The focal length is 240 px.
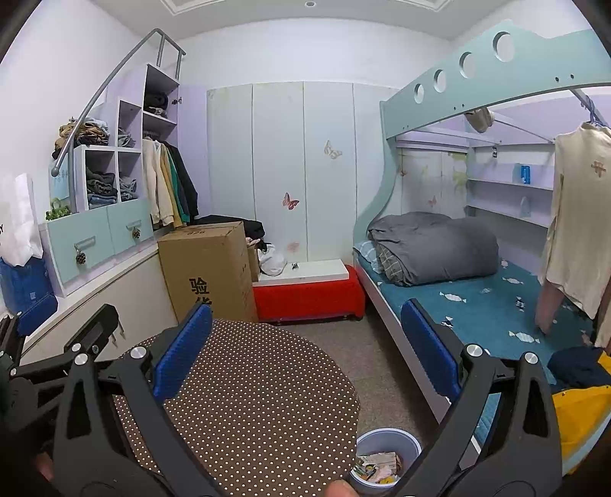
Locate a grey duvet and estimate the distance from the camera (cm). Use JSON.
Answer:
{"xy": [435, 249], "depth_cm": 128.5}

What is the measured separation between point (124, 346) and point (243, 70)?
2069 mm

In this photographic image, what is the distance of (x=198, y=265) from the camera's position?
1156mm

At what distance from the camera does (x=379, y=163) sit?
1.78 meters

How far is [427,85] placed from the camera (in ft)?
3.09

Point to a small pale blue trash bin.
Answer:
(385,458)

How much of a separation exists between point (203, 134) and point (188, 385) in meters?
1.74

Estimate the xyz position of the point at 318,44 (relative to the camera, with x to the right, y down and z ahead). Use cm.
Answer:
(9.9, -163.8, 152.6)

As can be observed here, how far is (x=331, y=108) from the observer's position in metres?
1.66

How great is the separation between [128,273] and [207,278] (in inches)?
17.27

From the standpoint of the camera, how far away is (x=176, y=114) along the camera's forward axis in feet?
4.94

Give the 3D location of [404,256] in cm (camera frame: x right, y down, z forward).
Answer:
(57.3, 12.0, 129.9)

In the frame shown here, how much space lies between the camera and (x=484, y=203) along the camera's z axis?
1.62 metres

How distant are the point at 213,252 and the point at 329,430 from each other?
1.03m

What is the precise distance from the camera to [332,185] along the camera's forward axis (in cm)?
181.7

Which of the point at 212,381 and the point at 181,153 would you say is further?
the point at 181,153

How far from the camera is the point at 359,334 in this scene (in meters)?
1.55

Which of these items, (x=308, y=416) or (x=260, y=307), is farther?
(x=260, y=307)

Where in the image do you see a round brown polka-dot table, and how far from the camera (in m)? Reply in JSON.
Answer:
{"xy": [259, 405], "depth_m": 0.337}

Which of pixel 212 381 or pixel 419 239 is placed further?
pixel 419 239
